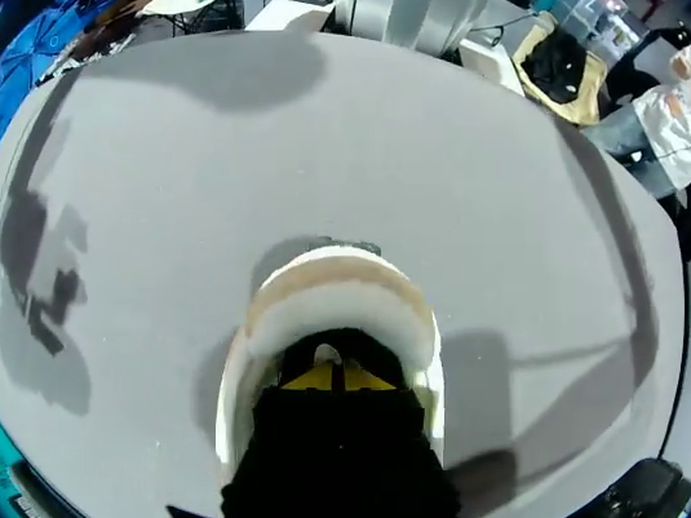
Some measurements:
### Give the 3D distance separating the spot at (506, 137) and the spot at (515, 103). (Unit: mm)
77

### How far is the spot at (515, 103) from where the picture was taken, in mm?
242

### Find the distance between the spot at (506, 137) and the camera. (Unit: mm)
223

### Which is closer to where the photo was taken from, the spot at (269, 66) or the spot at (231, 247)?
spot at (231, 247)

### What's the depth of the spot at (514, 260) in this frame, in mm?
191

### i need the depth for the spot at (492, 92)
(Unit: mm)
240

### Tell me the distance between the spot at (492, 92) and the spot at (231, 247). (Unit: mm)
315

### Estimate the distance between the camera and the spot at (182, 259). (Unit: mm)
165

